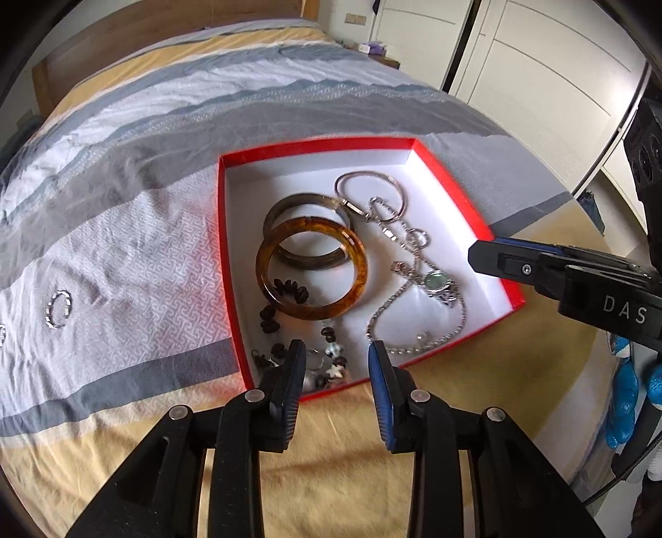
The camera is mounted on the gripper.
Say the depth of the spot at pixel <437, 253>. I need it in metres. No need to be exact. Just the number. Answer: 0.21
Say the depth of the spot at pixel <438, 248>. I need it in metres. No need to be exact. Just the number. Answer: 0.22
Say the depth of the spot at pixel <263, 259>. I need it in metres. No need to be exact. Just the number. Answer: 0.17
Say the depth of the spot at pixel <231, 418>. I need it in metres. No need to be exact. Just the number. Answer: 0.06
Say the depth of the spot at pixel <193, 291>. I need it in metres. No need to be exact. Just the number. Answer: 0.16
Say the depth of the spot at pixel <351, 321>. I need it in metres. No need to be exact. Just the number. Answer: 0.17
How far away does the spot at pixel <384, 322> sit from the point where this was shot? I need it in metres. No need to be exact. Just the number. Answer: 0.18
